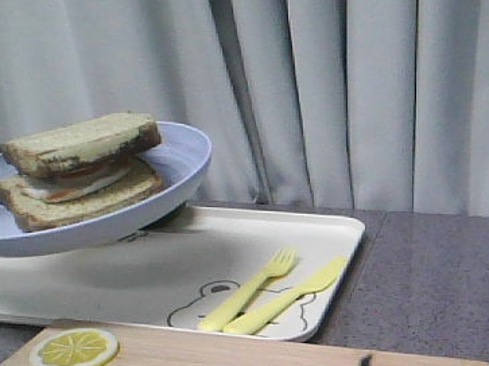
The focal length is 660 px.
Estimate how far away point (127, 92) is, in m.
0.789
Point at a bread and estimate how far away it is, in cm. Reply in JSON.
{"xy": [81, 144], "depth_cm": 53.7}
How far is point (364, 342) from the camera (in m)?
0.508
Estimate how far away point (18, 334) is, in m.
0.522
